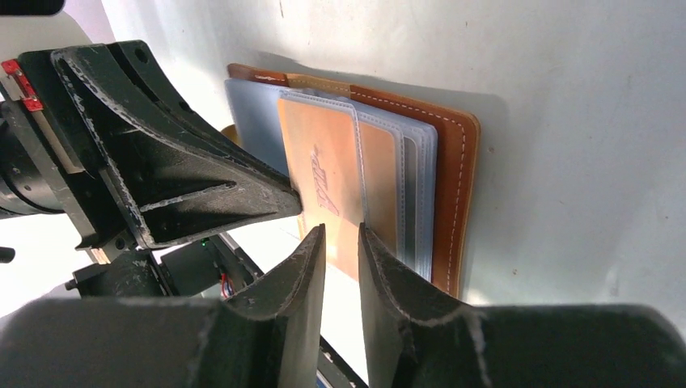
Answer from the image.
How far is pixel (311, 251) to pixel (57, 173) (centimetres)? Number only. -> 13.0
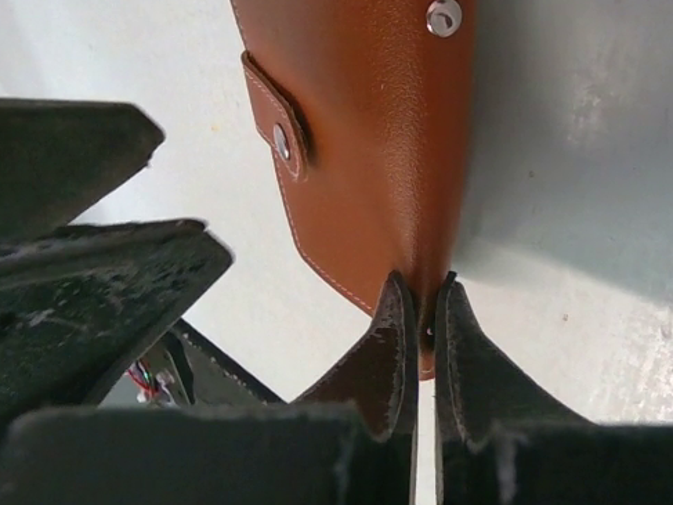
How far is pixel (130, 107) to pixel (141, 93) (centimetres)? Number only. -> 13.1
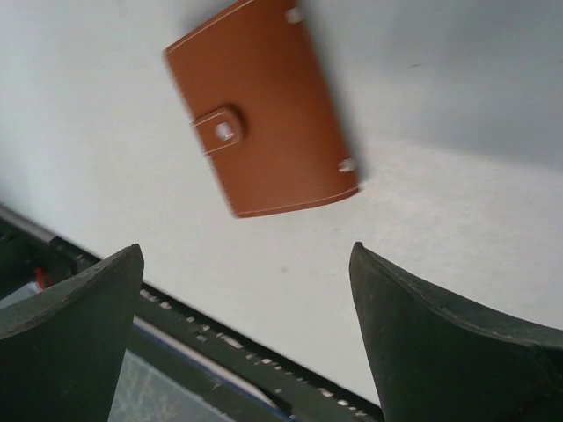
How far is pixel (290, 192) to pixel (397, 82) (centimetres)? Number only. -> 7.3
